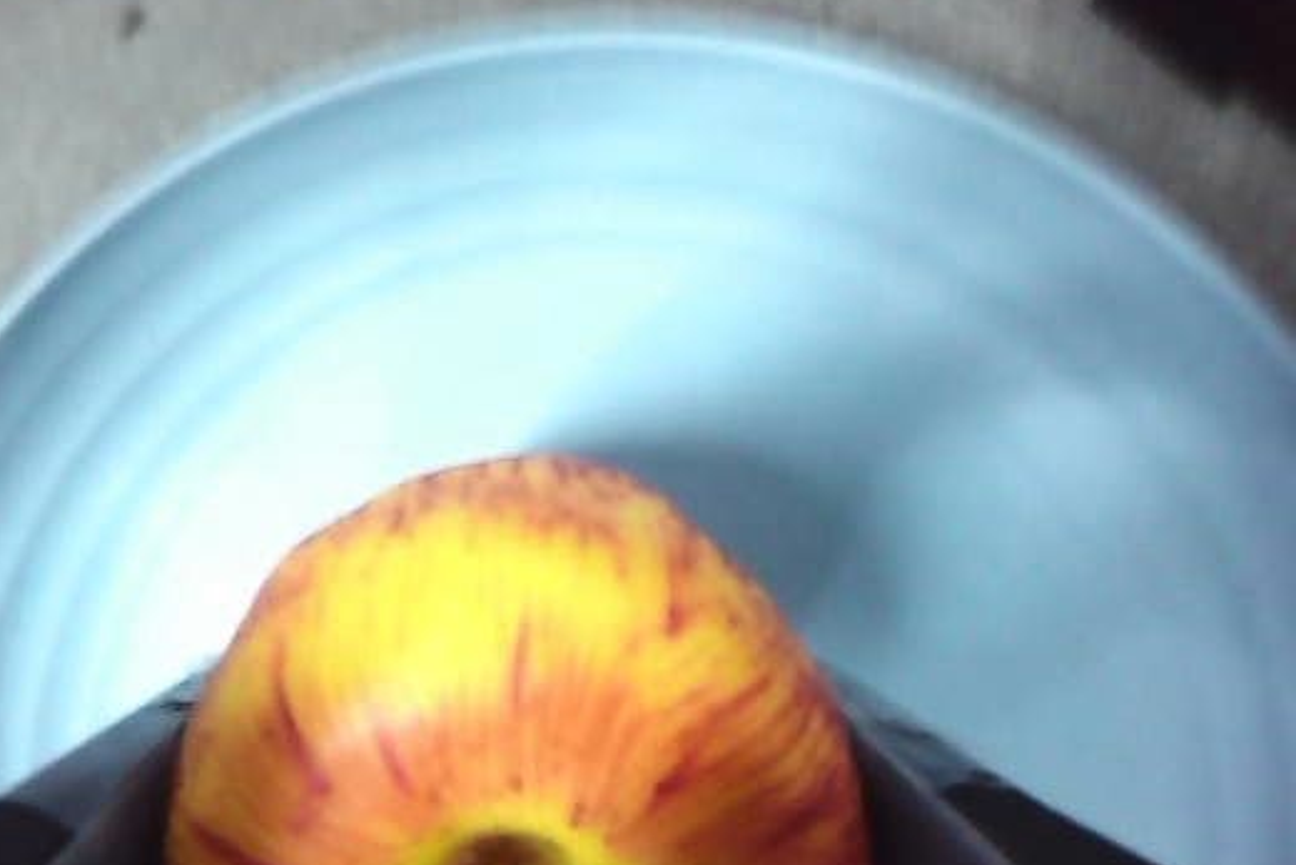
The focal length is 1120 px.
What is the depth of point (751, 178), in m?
0.145
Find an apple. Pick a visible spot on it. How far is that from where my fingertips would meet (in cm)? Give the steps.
Where the fingertips would meet: pixel (517, 696), depth ≈ 13.4 cm
Apple: pixel (512, 739), depth ≈ 8.6 cm
Forward = object depth − fingertip depth = 8.6 − 13.4 = -4.8 cm
Right of the fingertips ≈ 0.0 cm
Down from the fingertips ≈ -0.6 cm
Distance = √(forward² + right² + down²) = √((-4.8)² + 0.0² + (-0.6)²) = 4.8 cm
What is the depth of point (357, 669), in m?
0.089
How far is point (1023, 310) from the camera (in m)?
0.142
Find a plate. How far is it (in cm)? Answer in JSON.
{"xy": [766, 270], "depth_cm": 15.1}
